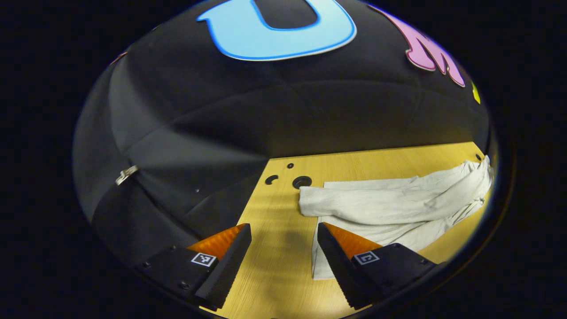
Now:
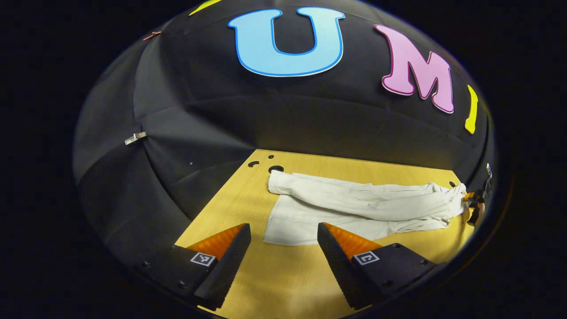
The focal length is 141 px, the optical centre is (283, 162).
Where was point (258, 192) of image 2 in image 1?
[288, 216]
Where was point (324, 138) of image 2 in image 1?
[353, 132]
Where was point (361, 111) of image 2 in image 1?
[391, 93]
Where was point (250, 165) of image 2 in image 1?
[268, 182]
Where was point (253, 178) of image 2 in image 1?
[276, 198]
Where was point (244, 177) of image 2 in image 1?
[265, 198]
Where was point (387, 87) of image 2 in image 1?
[414, 62]
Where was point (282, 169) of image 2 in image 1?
[310, 180]
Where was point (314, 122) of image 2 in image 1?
[339, 113]
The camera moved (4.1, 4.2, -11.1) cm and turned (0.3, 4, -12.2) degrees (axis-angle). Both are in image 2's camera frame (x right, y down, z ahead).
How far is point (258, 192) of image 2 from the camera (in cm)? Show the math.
Match in image 1: (288, 216)
Lens distortion: too large to triangulate
Estimated depth ≈ 40.0 cm
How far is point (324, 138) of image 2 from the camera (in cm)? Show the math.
Match in image 1: (353, 132)
Lens distortion: too large to triangulate
Estimated depth ≈ 48.1 cm
